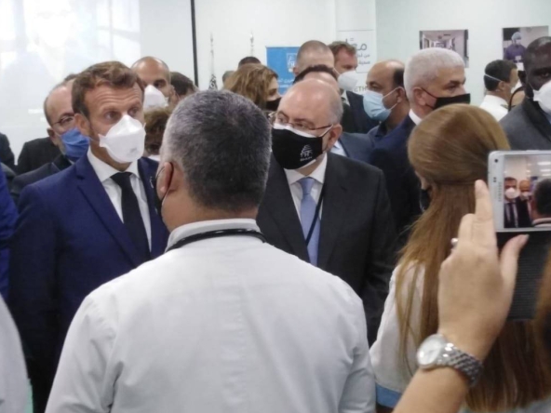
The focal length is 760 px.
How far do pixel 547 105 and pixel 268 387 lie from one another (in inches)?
98.3

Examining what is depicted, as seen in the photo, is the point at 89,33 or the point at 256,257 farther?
the point at 89,33

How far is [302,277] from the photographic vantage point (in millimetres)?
1627

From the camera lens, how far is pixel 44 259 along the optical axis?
2.49 metres

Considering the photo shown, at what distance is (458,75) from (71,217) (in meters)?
2.18

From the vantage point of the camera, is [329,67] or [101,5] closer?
[329,67]

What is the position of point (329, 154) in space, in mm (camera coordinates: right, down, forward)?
(210, -202, 2978)

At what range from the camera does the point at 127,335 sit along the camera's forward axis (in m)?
1.46

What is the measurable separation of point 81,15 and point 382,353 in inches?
262

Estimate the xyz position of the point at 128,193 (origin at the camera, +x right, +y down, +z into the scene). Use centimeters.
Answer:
(-53, -5, 274)

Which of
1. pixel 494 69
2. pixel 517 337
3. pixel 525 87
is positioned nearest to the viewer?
pixel 517 337

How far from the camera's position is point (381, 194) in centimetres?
288

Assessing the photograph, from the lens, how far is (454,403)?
3.24ft

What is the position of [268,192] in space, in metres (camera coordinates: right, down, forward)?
(-0.03, -0.05, 2.81)

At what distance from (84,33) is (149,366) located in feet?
22.6

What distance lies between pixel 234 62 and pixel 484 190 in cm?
822

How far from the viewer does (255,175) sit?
5.40 ft

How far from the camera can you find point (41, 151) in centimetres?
474

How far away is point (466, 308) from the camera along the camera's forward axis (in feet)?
3.21

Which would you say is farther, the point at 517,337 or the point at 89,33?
the point at 89,33

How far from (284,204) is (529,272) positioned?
159 cm

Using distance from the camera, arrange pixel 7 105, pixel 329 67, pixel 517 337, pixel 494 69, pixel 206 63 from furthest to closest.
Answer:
pixel 206 63 → pixel 7 105 → pixel 494 69 → pixel 329 67 → pixel 517 337

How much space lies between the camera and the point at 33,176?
342 cm
